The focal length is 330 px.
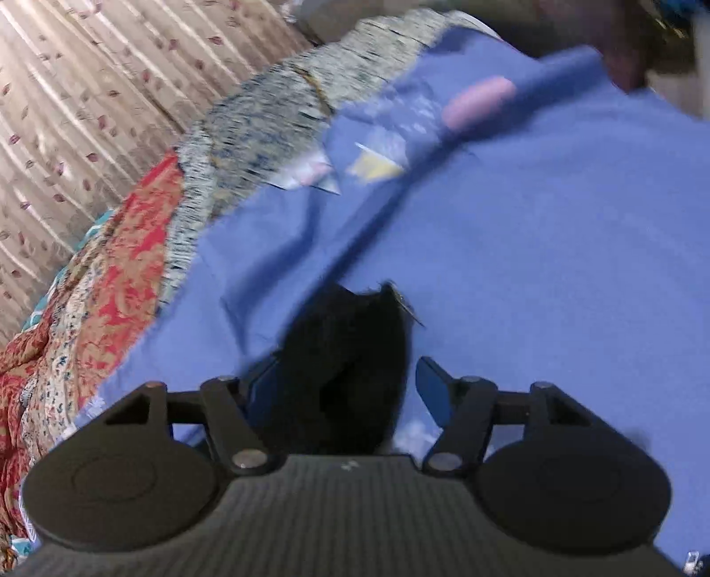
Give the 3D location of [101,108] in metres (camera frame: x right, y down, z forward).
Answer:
(-0.736, -0.533, 0.682)

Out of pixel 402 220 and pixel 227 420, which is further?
pixel 402 220

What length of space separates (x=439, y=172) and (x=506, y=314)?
0.133 m

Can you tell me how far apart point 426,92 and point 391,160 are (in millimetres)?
74

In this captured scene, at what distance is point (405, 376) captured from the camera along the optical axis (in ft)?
0.581

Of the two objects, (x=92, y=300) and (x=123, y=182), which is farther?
(x=123, y=182)

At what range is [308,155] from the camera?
0.301m

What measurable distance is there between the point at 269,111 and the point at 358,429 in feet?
1.258

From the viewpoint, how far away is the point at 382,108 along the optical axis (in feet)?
0.885

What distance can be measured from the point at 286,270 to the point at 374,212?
84 millimetres

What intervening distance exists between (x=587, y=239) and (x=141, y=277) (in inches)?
16.72

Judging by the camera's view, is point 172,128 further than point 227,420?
Yes

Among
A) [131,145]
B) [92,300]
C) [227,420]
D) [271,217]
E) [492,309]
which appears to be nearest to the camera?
[227,420]

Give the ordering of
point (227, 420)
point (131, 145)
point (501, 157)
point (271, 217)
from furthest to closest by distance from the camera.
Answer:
1. point (131, 145)
2. point (271, 217)
3. point (501, 157)
4. point (227, 420)

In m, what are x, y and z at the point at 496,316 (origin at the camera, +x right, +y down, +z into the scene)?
(0.085, 0.017, 0.174)

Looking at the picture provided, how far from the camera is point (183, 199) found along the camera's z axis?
39.8 centimetres

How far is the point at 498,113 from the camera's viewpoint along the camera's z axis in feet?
0.715

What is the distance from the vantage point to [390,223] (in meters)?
0.255

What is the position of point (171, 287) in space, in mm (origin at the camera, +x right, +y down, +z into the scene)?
(-177, 2, 304)

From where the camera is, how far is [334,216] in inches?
10.79

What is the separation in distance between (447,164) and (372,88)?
0.121 m

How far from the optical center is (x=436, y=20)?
0.967 ft

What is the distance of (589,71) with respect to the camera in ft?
0.599
